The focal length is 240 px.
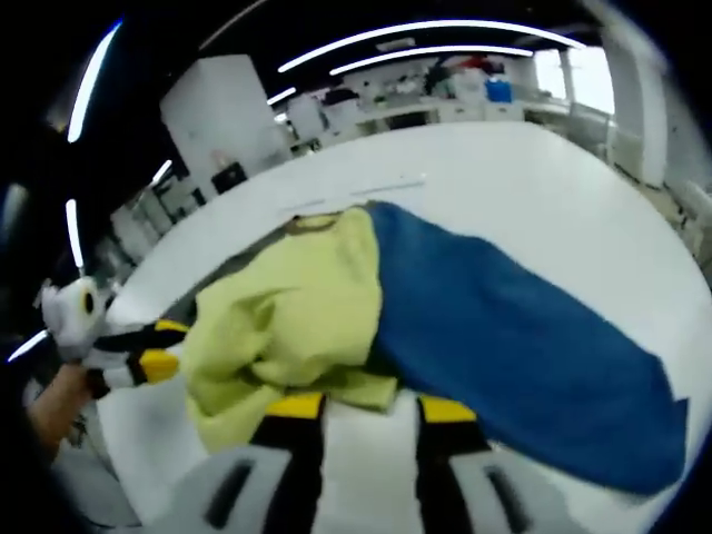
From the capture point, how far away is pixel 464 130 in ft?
1.798

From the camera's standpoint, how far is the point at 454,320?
15.0 cm

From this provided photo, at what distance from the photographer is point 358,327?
0.131m

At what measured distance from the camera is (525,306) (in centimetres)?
13.8

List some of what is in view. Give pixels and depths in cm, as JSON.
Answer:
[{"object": "blue panel", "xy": [523, 334], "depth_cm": 12.5}]

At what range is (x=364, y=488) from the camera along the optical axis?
0.094m

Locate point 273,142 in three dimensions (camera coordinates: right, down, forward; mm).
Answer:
(-1016, -1618, 2063)

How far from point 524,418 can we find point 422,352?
0.078 metres

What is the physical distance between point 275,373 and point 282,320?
0.108 feet

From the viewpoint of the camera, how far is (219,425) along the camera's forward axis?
0.361ft

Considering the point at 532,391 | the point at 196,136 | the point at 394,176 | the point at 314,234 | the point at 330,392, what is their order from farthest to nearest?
1. the point at 196,136
2. the point at 394,176
3. the point at 314,234
4. the point at 330,392
5. the point at 532,391

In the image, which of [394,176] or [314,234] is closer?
[314,234]

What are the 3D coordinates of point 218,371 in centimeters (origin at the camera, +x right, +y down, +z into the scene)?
(-9.1, 5.1, 11.8)

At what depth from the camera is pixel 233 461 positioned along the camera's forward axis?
47mm

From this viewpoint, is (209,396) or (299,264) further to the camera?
(299,264)

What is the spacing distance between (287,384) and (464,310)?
0.416 feet

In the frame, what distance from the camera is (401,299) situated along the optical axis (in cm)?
17.6
